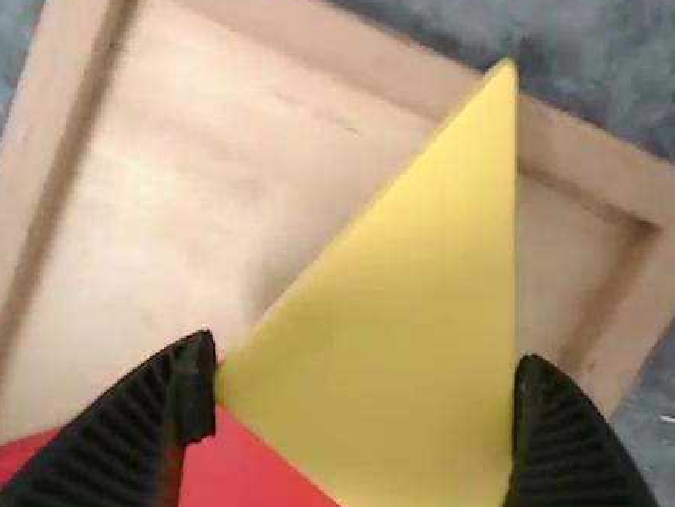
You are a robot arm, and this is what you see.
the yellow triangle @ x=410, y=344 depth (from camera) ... 11 centimetres
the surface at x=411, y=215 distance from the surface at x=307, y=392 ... 3 centimetres
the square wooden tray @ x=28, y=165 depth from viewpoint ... 12 centimetres
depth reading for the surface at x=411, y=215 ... 11 centimetres
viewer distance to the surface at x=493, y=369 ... 11 centimetres
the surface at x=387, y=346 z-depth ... 11 centimetres
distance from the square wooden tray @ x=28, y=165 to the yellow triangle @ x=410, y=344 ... 7 centimetres
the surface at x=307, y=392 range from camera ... 11 centimetres
